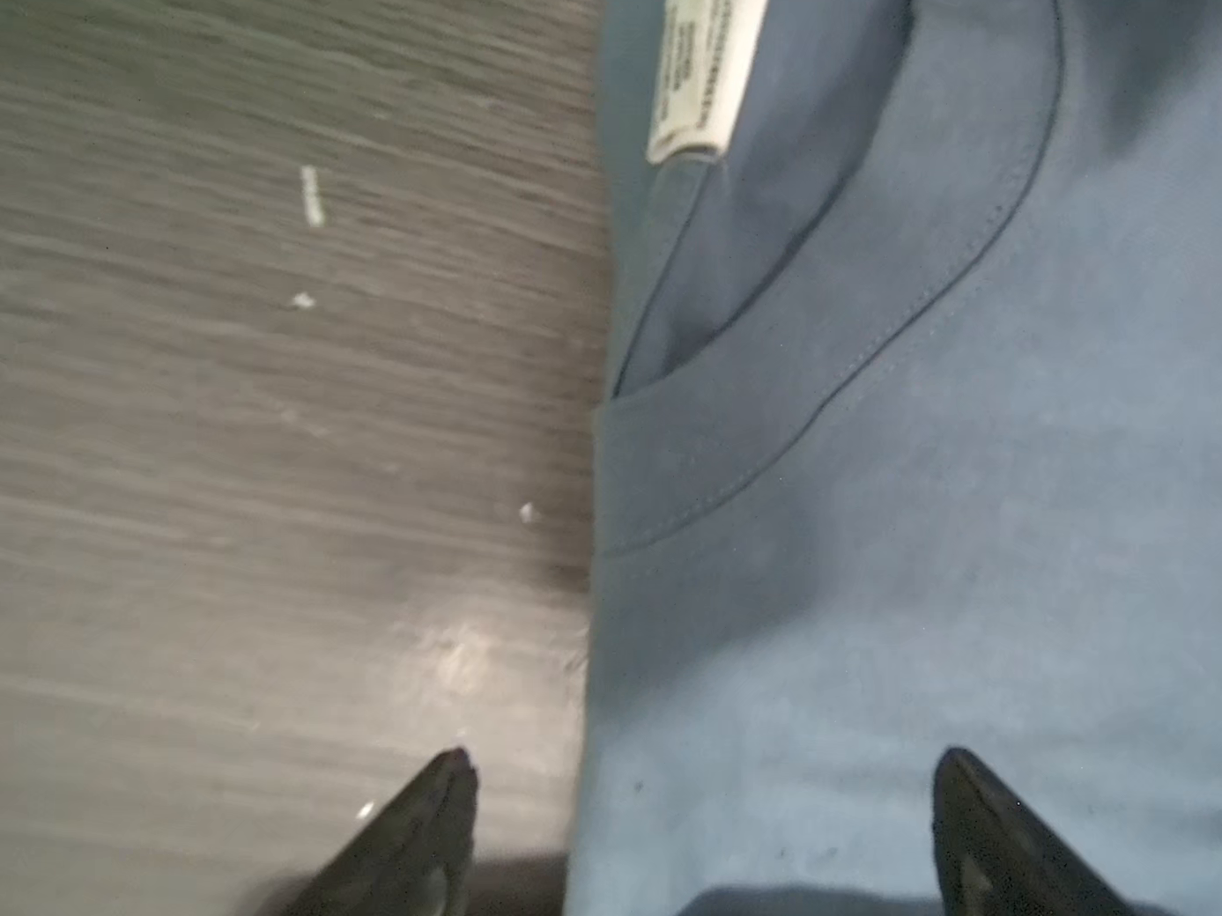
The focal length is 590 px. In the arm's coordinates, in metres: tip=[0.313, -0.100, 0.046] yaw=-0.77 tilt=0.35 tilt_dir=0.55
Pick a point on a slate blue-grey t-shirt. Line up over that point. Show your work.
Slate blue-grey t-shirt: pixel (1114, 493)
Going straight down, the gripper lands at: (671, 681)
Error right in the picture ≈ 0.081 m
Error up in the picture ≈ 0.042 m
Picture right, in the arm's axes = (cos(yaw), sin(yaw)) = (cos(-0.77), sin(-0.77)) = (0.718, -0.696)
Picture up, in the arm's axes = (-sin(yaw), cos(yaw)) = (0.696, 0.718)
Move = error right * picture right + error up * picture up = 0.081 * (0.718, -0.696) + 0.042 * (0.696, 0.718) = (0.087, -0.026) m
Goal = tip + move = (0.313, -0.100) + (0.087, -0.026) = (0.400, -0.126) m
Distance to move = sqrt(0.087^2 + (-0.026)^2) = 0.091 m
Lined up before moving (within 0.02 m)? 0.091 >= 0.02, so no
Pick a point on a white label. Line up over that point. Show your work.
White label: pixel (708, 66)
Going straight down, the gripper lands at: (671, 681)
Error right in the picture ≈ 0.006 m
Error up in the picture ≈ 0.112 m
Picture right, in the arm's axes = (cos(yaw), sin(yaw)) = (cos(-0.77), sin(-0.77)) = (0.718, -0.696)
Picture up, in the arm's axes = (-sin(yaw), cos(yaw)) = (0.696, 0.718)
Move = error right * picture right + error up * picture up = 0.006 * (0.718, -0.696) + 0.112 * (0.696, 0.718) = (0.082, 0.076) m
Goal = tip + move = (0.313, -0.100) + (0.082, 0.076) = (0.395, -0.024) m
Distance to move = sqrt(0.082^2 + 0.076^2) = 0.112 m
Lined up before moving (within 0.02 m)? 0.112 >= 0.02, so no
